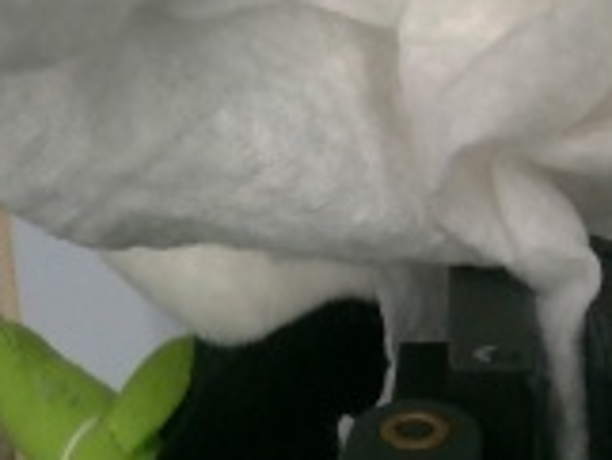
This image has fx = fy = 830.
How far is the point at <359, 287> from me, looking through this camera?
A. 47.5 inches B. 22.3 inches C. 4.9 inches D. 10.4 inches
C
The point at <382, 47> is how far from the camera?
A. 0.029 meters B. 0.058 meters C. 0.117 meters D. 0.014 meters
C
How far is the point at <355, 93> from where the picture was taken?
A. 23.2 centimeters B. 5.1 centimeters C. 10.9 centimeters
C
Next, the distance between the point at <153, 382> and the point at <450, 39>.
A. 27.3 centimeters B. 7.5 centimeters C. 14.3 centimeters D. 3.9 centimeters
B
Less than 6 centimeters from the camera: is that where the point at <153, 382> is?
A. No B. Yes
A
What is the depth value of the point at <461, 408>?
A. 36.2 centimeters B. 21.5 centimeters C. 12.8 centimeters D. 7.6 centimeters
D
